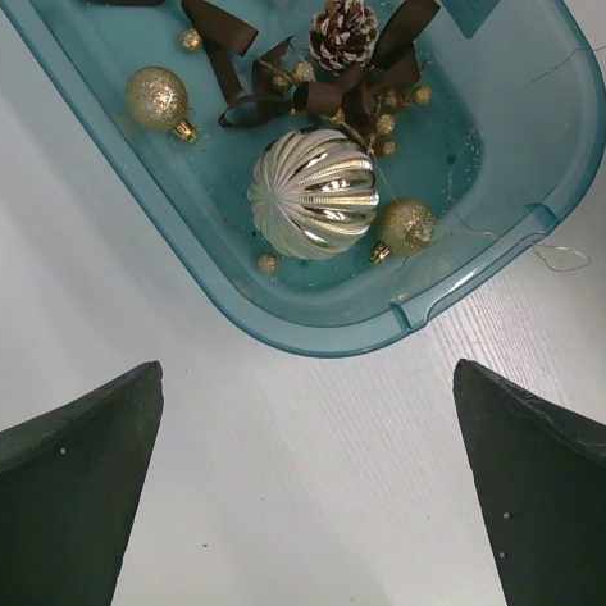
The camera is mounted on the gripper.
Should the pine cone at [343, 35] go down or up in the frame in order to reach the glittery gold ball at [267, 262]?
Down.

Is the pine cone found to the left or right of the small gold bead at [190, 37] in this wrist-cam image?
Right.

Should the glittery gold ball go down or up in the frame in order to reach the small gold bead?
Up.

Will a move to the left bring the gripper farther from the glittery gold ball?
Nope.

